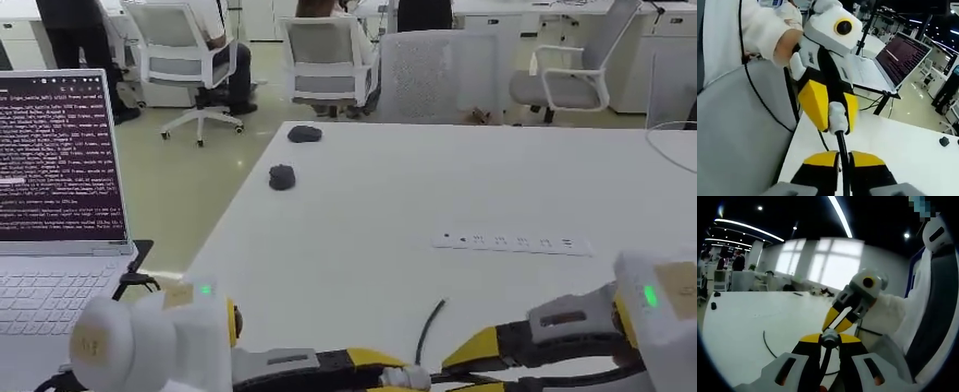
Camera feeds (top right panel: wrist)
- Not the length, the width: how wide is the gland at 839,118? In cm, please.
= 1.7
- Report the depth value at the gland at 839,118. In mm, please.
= 128
